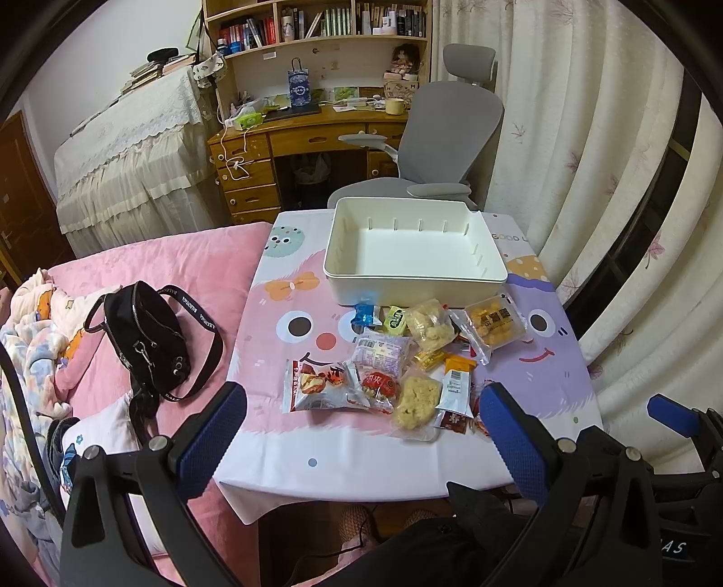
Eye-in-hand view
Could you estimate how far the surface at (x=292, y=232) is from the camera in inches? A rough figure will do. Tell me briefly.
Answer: Somewhere near 26 in.
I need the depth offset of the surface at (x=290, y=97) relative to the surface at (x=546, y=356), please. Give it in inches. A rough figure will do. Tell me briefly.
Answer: Roughly 33 in.
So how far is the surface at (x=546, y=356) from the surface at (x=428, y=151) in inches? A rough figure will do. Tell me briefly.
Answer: Best guess: 35 in.
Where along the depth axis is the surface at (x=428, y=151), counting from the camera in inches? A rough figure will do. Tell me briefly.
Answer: Close to 38 in.
